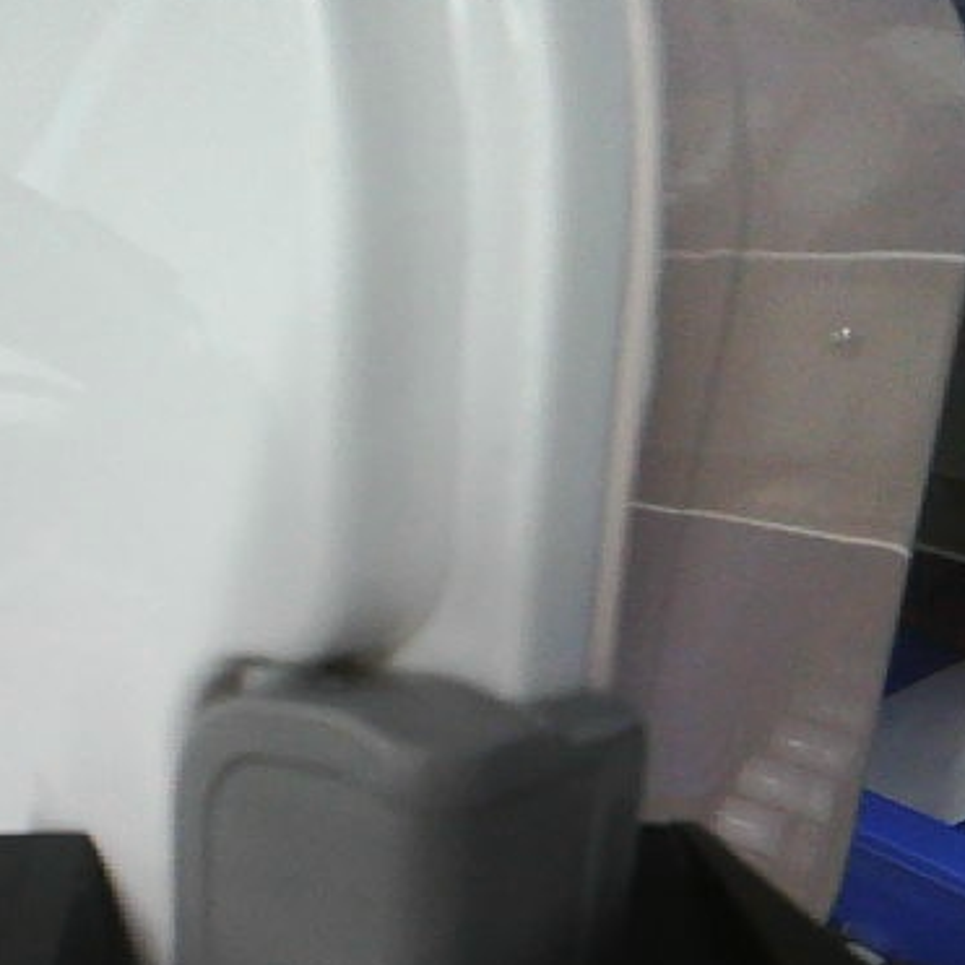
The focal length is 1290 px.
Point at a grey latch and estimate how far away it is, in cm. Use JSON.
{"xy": [404, 846], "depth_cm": 7.5}
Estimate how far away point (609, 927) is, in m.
0.09
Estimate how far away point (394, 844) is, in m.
0.08
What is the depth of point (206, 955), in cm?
9.2
